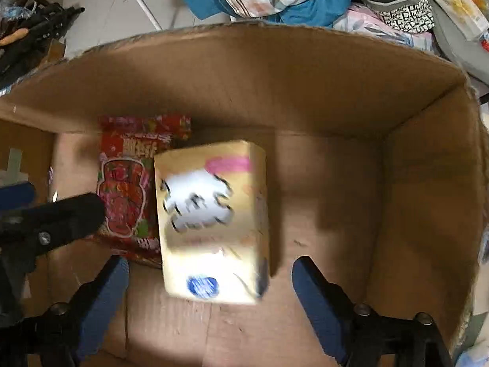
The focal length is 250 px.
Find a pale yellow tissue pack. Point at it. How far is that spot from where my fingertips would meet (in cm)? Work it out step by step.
Where the fingertips would meet: at (210, 261), depth ≈ 12.9 cm
Pale yellow tissue pack: at (210, 189), depth ≈ 13.0 cm
Ahead = object depth - fingertip depth = 13.0 - 12.9 = 0.1 cm
Right of the fingertips ≈ 0.0 cm
Down from the fingertips ≈ -3.9 cm
Straight-line distance = √(ahead² + right² + down²) = √(0.1² + 0.0² + (-3.9)²) = 3.9 cm
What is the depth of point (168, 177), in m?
0.140
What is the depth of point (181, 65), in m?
0.096
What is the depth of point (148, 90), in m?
0.122
